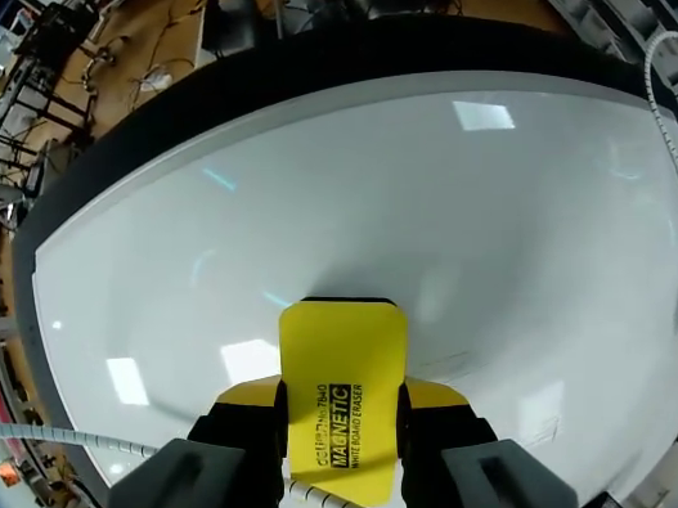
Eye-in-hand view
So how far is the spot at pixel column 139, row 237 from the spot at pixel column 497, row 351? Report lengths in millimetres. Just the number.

215

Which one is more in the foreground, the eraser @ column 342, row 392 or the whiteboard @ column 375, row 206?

eraser

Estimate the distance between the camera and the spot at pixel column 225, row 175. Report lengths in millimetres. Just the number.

131

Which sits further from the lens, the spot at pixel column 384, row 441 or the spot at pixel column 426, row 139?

spot at pixel column 426, row 139

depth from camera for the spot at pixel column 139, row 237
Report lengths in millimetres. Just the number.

135

